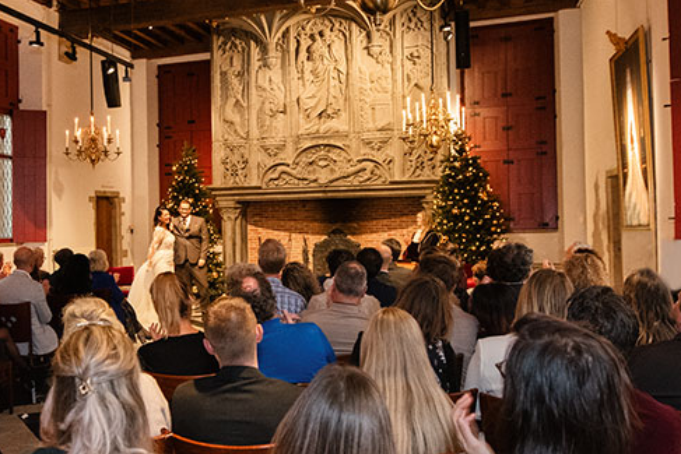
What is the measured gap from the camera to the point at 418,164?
40.5ft

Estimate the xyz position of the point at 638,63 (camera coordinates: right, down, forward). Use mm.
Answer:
(2765, -1578, 8224)

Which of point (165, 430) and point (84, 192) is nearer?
point (165, 430)

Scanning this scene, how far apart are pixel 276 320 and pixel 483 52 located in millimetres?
10430

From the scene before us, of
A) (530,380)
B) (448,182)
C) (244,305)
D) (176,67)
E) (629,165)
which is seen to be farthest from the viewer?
(176,67)

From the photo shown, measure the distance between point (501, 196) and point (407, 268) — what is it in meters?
6.34

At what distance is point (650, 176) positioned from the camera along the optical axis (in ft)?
25.7

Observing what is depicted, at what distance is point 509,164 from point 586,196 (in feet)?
4.69

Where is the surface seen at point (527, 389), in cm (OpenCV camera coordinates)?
(37, 34, 169)

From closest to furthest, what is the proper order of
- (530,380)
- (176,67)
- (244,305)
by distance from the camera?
(530,380)
(244,305)
(176,67)

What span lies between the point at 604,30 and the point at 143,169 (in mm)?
8109

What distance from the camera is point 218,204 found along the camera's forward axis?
42.3ft

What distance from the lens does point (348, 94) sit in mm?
12537

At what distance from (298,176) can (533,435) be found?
10985 mm

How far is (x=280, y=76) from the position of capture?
1264 centimetres

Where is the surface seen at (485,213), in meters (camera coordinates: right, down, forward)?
(1.88, -0.18, 11.20)

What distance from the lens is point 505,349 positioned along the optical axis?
332cm

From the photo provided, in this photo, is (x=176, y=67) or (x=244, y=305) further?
(x=176, y=67)

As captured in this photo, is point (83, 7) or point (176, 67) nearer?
point (83, 7)

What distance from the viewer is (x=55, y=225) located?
11858 millimetres

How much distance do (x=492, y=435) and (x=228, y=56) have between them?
35.2ft

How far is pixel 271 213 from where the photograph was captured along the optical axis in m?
13.4

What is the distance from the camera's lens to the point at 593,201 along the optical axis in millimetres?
11681
